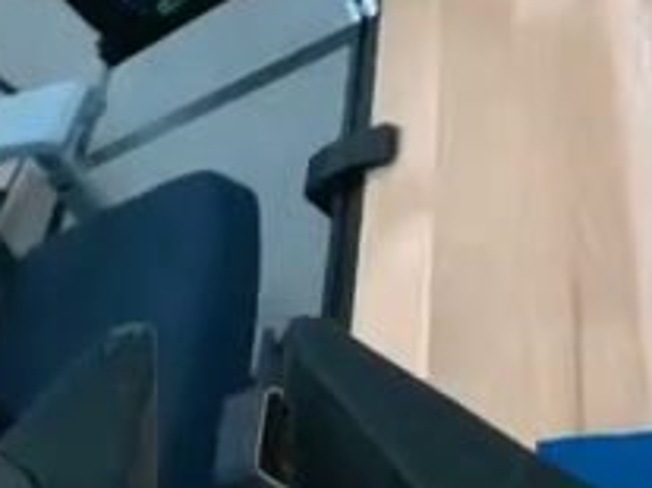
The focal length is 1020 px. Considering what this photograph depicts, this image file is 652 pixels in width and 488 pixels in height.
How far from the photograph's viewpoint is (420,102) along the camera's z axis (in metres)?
0.576

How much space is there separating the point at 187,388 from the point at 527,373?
2.104 feet

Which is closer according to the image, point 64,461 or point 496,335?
point 64,461

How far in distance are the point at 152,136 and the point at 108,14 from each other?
5.772 feet

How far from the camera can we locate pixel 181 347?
3.492 ft

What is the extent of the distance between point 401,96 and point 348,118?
3.9cm

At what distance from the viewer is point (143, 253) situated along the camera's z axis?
1.196 metres

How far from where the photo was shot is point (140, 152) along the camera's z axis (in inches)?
100.22

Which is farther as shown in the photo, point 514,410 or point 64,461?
point 514,410

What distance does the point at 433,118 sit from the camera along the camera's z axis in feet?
1.851

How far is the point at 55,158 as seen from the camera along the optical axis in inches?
47.66

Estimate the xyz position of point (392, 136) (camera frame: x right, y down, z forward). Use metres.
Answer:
(0.033, -0.059, 0.570)

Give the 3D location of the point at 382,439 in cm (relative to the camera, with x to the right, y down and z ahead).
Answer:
(0.4, 1.4, 7.9)

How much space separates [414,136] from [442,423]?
0.489 metres

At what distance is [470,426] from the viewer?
3.25 inches

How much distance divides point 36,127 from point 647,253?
876 mm

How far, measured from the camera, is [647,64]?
0.494 metres

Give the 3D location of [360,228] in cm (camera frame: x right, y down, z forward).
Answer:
(1.5, -0.9, 54.9)

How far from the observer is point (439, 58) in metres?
0.588

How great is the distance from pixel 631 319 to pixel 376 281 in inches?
5.25
